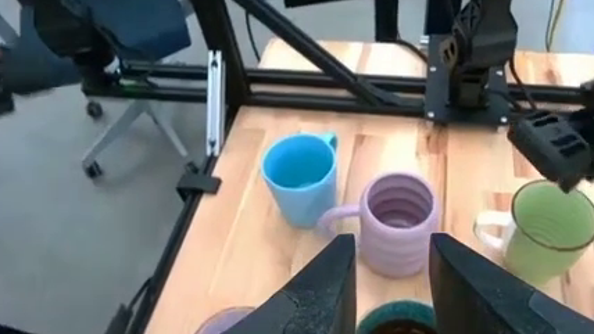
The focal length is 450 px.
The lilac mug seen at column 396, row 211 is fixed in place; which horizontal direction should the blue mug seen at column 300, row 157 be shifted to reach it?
right
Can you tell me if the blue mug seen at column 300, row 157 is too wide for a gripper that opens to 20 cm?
nope
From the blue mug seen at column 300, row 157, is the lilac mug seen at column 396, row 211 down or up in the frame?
down
